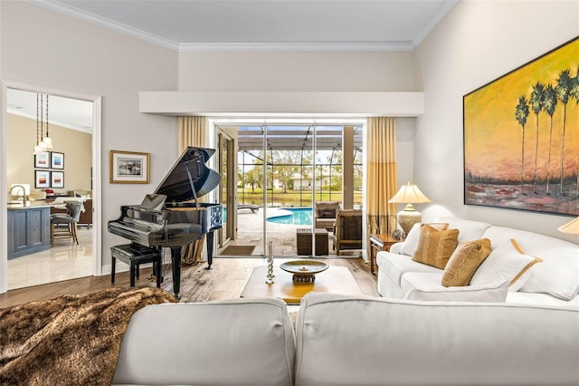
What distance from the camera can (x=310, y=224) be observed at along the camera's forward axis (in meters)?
5.74

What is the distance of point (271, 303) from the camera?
0.89 metres

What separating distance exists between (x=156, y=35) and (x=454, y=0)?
13.2 feet

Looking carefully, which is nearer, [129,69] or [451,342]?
[451,342]

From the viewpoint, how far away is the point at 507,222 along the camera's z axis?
112 inches

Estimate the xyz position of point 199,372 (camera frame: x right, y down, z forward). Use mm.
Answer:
(-226, 451, 810)

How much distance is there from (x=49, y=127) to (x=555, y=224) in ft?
35.6

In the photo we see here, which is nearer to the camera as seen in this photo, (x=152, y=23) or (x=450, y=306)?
(x=450, y=306)

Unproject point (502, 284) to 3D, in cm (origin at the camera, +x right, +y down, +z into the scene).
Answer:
(83, 35, 125)

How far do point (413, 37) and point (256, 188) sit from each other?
3.43 metres

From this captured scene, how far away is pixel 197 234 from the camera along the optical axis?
3.69 metres

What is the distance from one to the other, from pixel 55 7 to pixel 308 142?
385 cm

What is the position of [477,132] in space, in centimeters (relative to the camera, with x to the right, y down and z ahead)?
(188, -60, 323)

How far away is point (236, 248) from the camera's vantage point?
5812 millimetres

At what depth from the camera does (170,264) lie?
487cm

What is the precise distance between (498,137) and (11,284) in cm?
562

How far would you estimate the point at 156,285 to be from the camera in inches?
153

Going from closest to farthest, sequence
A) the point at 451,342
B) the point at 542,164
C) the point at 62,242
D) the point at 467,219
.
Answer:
the point at 451,342 < the point at 542,164 < the point at 467,219 < the point at 62,242

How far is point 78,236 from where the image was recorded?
7.52m

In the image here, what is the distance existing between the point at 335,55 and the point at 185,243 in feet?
12.0

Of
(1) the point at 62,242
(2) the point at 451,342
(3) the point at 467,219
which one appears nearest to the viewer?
(2) the point at 451,342

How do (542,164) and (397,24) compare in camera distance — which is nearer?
(542,164)

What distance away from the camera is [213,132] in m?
5.45
